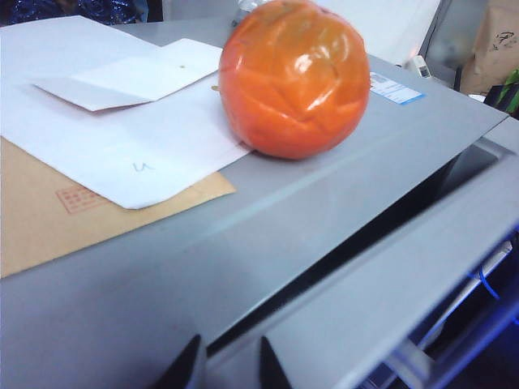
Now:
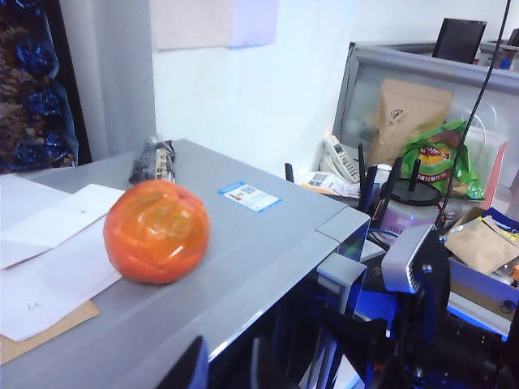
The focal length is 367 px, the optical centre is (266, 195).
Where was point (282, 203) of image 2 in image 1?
[427, 98]
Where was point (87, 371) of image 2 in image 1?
[237, 266]
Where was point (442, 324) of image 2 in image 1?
moved
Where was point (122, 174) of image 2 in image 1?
[217, 37]
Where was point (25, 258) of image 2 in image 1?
[118, 106]
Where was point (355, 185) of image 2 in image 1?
hidden
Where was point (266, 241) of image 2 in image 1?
[425, 139]
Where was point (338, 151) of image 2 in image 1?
[424, 74]
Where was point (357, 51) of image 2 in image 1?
out of view
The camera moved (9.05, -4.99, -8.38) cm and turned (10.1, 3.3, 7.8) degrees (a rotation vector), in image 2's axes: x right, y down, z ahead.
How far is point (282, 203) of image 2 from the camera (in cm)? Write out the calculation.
Same point in image 1: (427, 98)
Lens distortion: small
With the camera's turn undone = (427, 98) rotated by (-10.1, -3.3, -7.8) degrees = (388, 148)
Shift in x = 388 − 282 = 106 px
Pixels from centre = 388 − 266 = 122 px
Depth = (focal length × move right − pixels from centre × move ahead) ÷ shift = (367 × 9.05 − 122 × (-8.38)) ÷ 106 = (3321.35 − (-1022.36)) ÷ 106 = 4343.71 ÷ 106 = 41.0 cm
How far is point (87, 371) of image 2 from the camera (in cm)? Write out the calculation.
Same point in image 1: (237, 266)
Lens distortion: small
With the camera's turn undone = (237, 266) rotated by (-10.1, -3.3, -7.8) degrees = (229, 342)
Shift in x = 229 − 87 = 142 px
Pixels from centre = 229 − 266 = -37 px
Depth = (focal length × move right − pixels from centre × move ahead) ÷ shift = (367 × 9.05 − (-37) × (-8.38)) ÷ 142 = (3321.35 − 310.06) ÷ 142 = 3011.29 ÷ 142 = 21.2 cm
